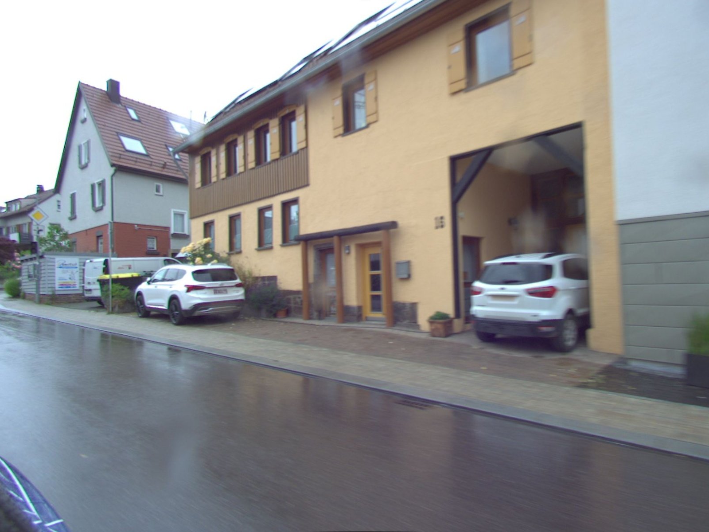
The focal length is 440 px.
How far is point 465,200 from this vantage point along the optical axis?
9953mm

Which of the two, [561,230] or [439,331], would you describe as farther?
[561,230]

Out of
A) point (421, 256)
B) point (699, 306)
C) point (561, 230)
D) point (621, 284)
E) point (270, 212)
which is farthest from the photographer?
point (270, 212)

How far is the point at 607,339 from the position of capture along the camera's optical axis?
23.6 feet

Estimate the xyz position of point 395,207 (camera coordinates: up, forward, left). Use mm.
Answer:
(1375, 10577, -1004)

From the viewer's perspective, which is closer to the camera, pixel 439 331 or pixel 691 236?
pixel 691 236

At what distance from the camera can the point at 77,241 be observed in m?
27.5

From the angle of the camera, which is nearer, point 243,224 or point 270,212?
point 270,212

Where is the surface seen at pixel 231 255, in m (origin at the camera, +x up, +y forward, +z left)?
(0.39, 16.25, 4.46)

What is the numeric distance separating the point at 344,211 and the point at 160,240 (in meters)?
18.0

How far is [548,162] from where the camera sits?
10894mm

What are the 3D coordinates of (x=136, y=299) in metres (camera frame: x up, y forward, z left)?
(-1.04, 14.53, 7.04)

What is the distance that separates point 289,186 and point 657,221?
9.96m

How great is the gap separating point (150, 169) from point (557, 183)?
882 inches

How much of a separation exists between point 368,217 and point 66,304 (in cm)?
1800

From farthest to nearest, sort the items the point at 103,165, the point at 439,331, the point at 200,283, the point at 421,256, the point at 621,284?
the point at 103,165, the point at 200,283, the point at 421,256, the point at 439,331, the point at 621,284

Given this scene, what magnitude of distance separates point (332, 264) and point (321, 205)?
165 cm

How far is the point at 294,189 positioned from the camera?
13.5m

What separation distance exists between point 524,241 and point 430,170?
3.66 m

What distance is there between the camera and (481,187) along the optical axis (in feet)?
34.2

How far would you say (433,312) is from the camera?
32.2ft

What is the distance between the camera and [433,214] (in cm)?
980

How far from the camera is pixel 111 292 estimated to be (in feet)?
52.8
